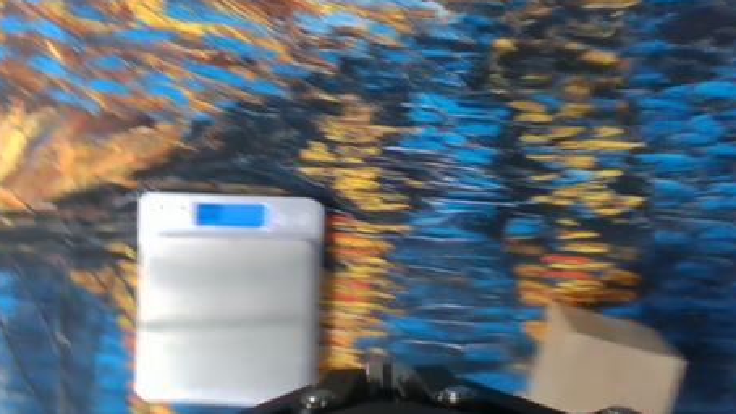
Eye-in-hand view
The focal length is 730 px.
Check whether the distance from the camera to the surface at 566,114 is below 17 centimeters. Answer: no
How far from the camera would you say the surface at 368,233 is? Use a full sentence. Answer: By my estimate, the surface at 368,233 is 43.4 centimeters from the camera.
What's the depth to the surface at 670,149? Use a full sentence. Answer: From where the picture was taken, the surface at 670,149 is about 41.1 centimeters away.
